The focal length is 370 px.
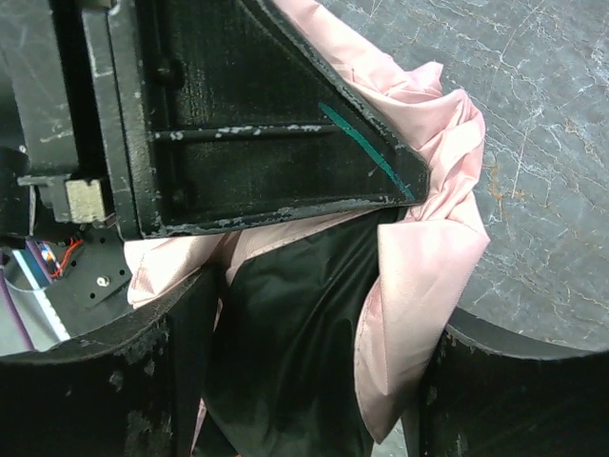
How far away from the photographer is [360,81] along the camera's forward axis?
111 mm

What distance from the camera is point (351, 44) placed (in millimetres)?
112

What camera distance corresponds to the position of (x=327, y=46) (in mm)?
110

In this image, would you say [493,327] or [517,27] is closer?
[493,327]

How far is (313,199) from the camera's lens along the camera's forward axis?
106 millimetres

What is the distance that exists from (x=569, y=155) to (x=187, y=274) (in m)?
0.34

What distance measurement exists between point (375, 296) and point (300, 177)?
42 mm

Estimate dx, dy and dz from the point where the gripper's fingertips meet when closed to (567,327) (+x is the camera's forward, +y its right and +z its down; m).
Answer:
(0.157, 0.222, 0.064)

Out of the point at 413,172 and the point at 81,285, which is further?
the point at 81,285

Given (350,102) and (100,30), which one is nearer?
(100,30)

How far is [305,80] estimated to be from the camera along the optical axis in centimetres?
9.8

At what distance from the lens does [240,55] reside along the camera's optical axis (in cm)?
9.2

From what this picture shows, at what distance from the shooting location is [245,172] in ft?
0.32

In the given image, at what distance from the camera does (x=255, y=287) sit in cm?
12.7

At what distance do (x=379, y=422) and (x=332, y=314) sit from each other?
0.03m

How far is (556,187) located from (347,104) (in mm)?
296

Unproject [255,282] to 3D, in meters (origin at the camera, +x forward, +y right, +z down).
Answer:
(0.127, -0.016, 0.018)

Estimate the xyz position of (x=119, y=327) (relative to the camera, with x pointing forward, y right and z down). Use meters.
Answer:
(0.087, -0.043, 0.023)

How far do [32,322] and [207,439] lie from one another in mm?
354

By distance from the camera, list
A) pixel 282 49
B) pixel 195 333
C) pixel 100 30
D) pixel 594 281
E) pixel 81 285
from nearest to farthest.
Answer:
1. pixel 100 30
2. pixel 282 49
3. pixel 195 333
4. pixel 594 281
5. pixel 81 285

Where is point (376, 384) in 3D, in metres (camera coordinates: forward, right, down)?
(0.102, 0.020, 0.042)

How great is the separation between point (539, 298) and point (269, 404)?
28.0 cm

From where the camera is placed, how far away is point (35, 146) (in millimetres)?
79

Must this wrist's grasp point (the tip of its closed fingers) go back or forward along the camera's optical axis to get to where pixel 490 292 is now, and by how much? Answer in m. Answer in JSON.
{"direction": "forward", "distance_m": 0.169}

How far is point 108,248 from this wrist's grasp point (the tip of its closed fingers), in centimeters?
29.8

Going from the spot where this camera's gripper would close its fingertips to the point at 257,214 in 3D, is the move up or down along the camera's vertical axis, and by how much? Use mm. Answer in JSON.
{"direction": "up", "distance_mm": 22}

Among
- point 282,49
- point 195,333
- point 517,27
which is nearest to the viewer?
point 282,49
